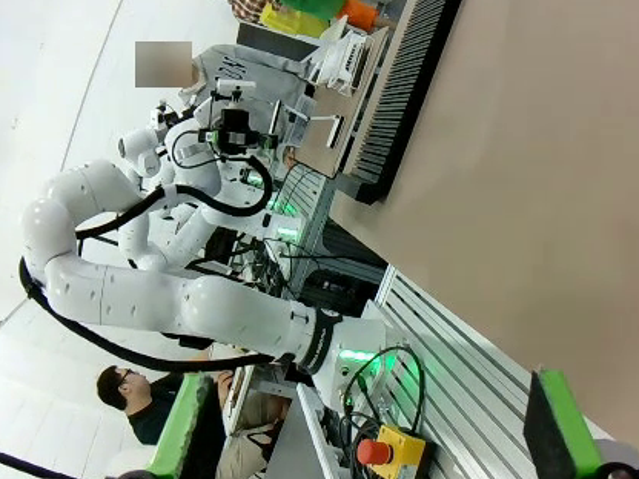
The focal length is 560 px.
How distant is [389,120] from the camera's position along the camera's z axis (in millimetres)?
910

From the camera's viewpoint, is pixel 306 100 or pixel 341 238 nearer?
pixel 341 238

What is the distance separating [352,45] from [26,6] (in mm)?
3916

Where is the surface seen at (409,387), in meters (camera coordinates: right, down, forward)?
(0.150, 0.253, 0.909)

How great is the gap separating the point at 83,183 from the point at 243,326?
41.9 centimetres

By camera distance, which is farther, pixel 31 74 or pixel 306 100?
pixel 31 74

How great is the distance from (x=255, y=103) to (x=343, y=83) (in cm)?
92.4

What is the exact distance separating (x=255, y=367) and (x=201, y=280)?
4.157 ft

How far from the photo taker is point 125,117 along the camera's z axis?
4.95 meters

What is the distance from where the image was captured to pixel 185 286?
961 mm

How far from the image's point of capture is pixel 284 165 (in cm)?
313.7

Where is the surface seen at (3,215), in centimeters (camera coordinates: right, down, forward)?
(-315.8, -21.9, 490.9)

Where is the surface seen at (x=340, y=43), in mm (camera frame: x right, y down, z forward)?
(91, -934, 2529)

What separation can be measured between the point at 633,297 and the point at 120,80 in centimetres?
520.2

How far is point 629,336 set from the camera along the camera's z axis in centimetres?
32.7

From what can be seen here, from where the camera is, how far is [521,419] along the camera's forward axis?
24.24 inches

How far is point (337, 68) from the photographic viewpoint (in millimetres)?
2417

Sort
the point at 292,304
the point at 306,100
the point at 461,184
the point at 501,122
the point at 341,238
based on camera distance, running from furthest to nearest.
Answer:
the point at 306,100 > the point at 341,238 > the point at 292,304 > the point at 461,184 > the point at 501,122

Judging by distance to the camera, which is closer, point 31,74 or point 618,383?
point 618,383

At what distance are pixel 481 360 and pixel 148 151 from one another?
141.4cm

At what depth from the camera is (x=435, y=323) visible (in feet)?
2.99

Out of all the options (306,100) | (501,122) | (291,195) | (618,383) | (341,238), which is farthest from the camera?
(306,100)

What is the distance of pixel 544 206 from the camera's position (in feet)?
1.54
